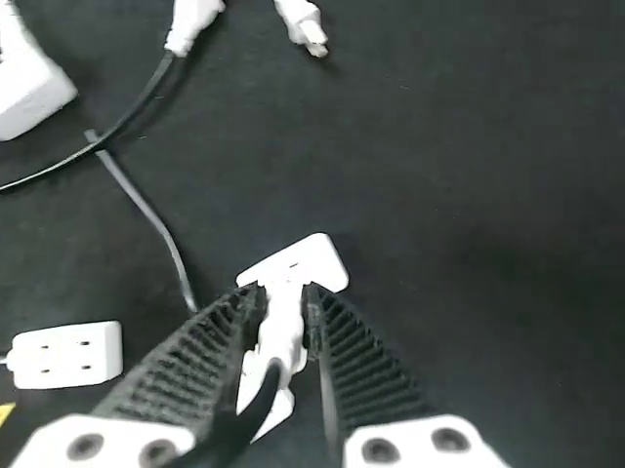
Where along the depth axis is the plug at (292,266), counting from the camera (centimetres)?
21.6
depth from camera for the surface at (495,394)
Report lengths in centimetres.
22.7
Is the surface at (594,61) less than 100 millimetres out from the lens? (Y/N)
N
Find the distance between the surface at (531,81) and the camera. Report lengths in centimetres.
23.2
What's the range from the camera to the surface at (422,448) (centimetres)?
7.4
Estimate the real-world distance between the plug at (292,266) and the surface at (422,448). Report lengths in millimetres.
145
